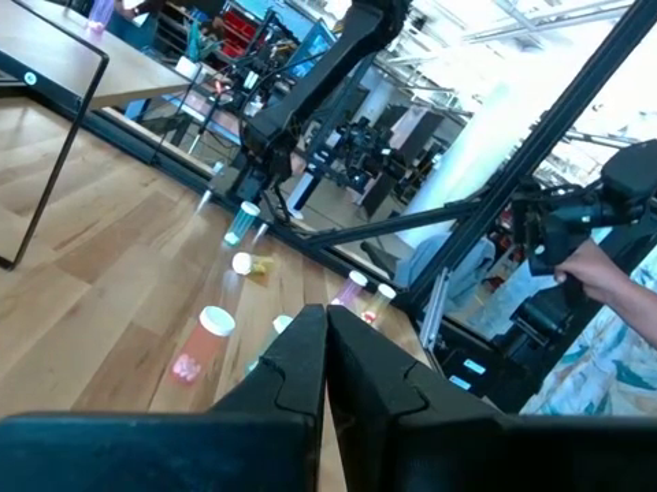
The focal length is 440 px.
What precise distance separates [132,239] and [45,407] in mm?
246

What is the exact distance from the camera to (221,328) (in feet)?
1.05

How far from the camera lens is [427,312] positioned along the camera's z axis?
2.570 feet

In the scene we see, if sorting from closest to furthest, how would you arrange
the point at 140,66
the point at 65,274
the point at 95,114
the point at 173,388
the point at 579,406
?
the point at 173,388 < the point at 65,274 < the point at 140,66 < the point at 95,114 < the point at 579,406

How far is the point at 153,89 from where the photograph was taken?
1.520ft

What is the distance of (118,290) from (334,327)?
34.8cm

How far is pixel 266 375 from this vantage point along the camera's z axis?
69mm

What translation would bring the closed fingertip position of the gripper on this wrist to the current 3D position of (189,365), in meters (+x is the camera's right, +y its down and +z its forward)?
(-0.109, 0.073, 0.225)

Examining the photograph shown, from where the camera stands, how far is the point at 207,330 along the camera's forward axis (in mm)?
318

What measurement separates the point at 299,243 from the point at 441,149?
3.38m

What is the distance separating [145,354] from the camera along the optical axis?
0.34m

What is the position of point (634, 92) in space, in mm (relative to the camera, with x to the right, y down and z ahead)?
(2315, -1171, 3550)

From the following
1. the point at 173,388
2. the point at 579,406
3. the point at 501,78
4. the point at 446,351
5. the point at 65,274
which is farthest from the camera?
the point at 501,78

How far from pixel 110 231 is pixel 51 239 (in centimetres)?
7.5

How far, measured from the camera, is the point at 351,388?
0.08 meters

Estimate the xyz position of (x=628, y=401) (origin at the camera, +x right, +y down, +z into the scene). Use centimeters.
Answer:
(158.3, 82.3, 245.5)

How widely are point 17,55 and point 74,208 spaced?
8.05 inches

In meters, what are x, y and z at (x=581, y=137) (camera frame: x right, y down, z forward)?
(2.058, -0.892, 3.793)

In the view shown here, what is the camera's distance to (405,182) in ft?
12.78

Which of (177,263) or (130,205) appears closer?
(177,263)

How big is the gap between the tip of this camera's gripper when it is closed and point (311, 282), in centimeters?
57.0

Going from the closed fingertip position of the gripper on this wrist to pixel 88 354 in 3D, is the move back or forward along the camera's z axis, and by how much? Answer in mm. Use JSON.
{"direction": "forward", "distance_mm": 194}

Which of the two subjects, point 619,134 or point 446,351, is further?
point 619,134

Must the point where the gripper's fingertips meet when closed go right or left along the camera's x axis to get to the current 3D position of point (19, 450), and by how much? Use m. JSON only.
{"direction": "left", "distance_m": 0.025}

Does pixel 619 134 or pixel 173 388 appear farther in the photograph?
pixel 619 134

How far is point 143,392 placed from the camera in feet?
1.01

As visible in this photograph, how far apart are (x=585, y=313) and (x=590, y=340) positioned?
7.548ft
